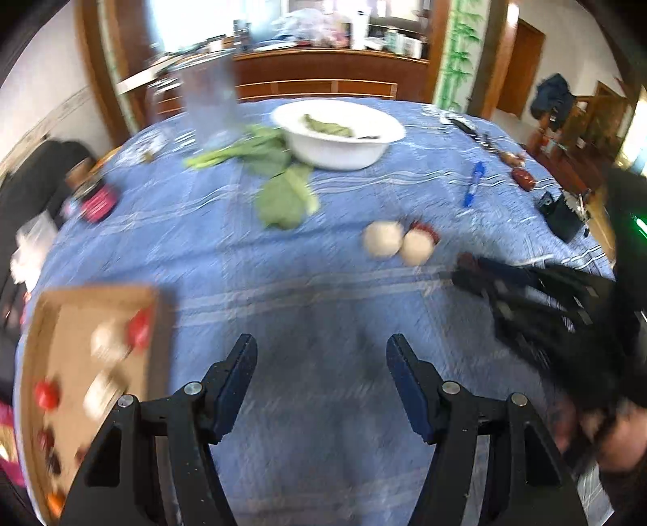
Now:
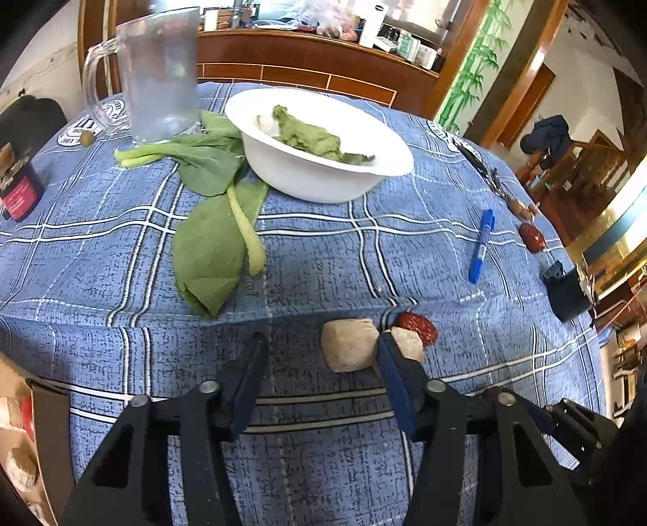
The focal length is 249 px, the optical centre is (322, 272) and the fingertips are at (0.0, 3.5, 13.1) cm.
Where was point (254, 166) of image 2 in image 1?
[298, 155]
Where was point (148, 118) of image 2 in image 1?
[210, 133]
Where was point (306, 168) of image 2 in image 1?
[336, 147]
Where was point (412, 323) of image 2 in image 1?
[419, 228]
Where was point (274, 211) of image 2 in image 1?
[318, 179]
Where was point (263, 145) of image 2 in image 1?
[305, 137]
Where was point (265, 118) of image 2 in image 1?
[299, 123]
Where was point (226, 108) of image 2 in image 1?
[268, 119]
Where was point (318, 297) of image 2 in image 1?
[354, 221]
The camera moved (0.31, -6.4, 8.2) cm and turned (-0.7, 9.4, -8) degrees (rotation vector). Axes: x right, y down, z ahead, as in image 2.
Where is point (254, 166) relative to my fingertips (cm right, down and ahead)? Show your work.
Match in image 1: (298, 155)
Lens distortion: too large to triangulate
Estimated depth ≈ 16.4 cm
Right of the camera ≈ -4.9 cm
Down from the camera ≈ -7.6 cm
Offset = (right, down, depth) − fingertips = (-4.9, -7.6, 16.4) − (0.0, 3.5, 13.1) = (-4.9, -11.1, 3.3) cm
Between the fingers? no
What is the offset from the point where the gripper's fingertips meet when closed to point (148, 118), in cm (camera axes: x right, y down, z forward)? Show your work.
Match in image 1: (210, 133)
Lens distortion: too large to triangulate
Estimated depth ≈ 15.8 cm
Right of the camera ≈ -16.5 cm
Down from the camera ≈ -14.5 cm
Offset = (right, down, depth) − fingertips = (-16.5, -14.5, 15.8) − (0.0, 3.5, 13.1) = (-16.5, -18.0, 2.7) cm
Between the fingers? no
